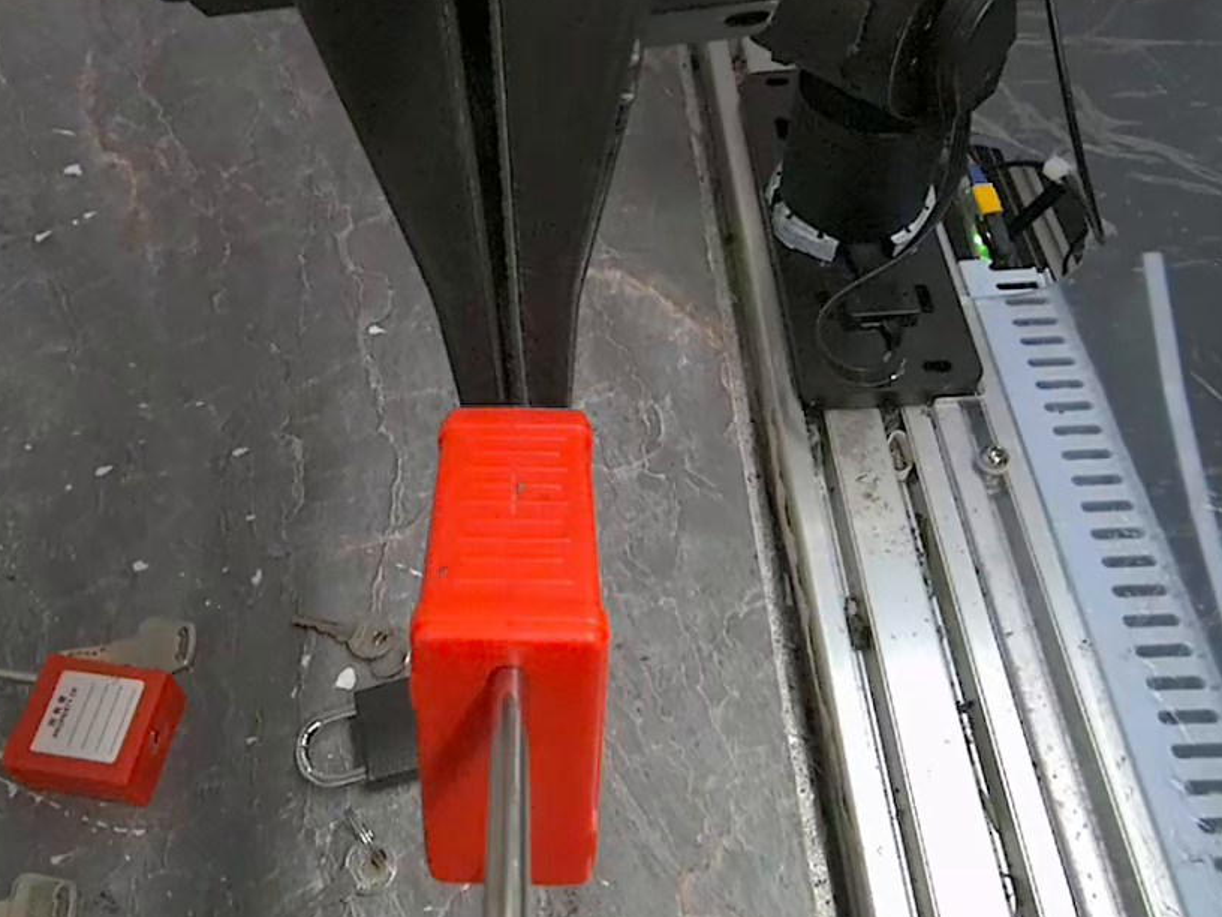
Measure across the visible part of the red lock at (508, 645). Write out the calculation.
Actual size ≈ 2.0 cm
Endpoints: (410, 643), (608, 649)
Size in the image = √((608 - 410)² + (649 - 643)²) = 198 px
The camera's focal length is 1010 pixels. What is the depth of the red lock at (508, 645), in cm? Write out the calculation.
Distance = focal length · actual size / size in the image = 1010 · 2.0 / 198 = 10.2 cm
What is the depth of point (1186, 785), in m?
0.31
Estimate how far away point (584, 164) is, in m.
0.14
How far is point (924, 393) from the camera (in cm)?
39.4
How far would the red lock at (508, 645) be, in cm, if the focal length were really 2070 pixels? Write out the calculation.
Distance = focal length · actual size / size in the image = 2070 · 2.0 / 198 = 20.9 cm
